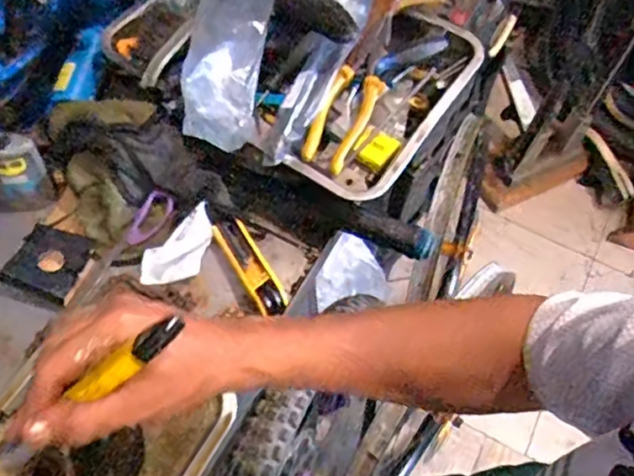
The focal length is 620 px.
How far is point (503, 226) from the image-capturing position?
1.72 meters

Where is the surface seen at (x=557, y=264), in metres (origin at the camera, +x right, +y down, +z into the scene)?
(0.660, 0.072, 1.702)

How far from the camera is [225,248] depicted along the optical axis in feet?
2.23

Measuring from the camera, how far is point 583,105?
173.3 centimetres

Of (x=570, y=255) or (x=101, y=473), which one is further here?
(x=570, y=255)

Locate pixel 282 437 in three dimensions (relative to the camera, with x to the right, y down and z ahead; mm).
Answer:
(-44, 249, 774)

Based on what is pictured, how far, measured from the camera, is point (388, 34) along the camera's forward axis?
73.7 cm

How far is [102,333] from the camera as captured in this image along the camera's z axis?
1.211 feet

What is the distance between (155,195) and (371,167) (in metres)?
0.24

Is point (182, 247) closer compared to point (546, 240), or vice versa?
point (182, 247)

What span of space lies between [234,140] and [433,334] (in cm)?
30.5

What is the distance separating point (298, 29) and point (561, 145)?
1.34 metres

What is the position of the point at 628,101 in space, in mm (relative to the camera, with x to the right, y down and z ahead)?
(879, -387, 1752)

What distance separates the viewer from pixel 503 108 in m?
1.77

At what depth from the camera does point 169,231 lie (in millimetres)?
680

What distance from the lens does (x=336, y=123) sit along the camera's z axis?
2.283ft

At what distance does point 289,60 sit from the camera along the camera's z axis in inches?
26.99

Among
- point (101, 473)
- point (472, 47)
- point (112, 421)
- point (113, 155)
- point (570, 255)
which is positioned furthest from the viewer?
point (570, 255)

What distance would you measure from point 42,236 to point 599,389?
1.819 ft

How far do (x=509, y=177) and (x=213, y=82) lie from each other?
1289 millimetres

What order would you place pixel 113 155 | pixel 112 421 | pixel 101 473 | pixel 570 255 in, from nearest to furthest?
pixel 112 421 < pixel 101 473 < pixel 113 155 < pixel 570 255

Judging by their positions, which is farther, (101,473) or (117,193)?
(117,193)

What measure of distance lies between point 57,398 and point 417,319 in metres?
0.25
